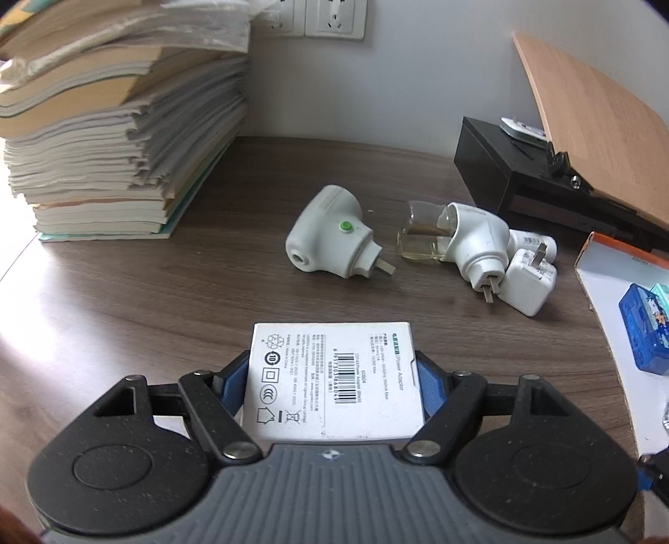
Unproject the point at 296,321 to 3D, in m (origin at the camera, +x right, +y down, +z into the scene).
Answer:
(-0.025, 0.023, 0.204)

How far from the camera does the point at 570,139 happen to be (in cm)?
24.1

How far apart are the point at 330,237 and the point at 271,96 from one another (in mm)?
336

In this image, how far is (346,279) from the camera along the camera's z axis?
0.234 m

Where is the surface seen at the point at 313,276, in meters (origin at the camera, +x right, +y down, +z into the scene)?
(-0.015, -0.007, 0.234)

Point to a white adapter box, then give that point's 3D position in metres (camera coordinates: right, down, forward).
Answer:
(335, 377), at (0.000, 0.037, 0.122)

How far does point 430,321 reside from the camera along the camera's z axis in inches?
8.27

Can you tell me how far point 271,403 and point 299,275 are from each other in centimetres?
13.1

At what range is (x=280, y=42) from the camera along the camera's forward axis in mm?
341

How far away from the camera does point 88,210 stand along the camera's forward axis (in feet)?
0.751

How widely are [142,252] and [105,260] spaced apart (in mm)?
41

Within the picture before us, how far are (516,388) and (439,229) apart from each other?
0.512 feet

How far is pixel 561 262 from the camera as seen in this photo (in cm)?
27.1

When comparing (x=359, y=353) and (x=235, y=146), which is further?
(x=235, y=146)

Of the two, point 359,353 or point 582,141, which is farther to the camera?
point 582,141

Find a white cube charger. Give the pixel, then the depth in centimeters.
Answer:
(527, 285), 20.2 centimeters

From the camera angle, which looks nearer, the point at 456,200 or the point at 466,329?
the point at 466,329

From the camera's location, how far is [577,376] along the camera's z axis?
0.581 ft

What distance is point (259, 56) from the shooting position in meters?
0.357
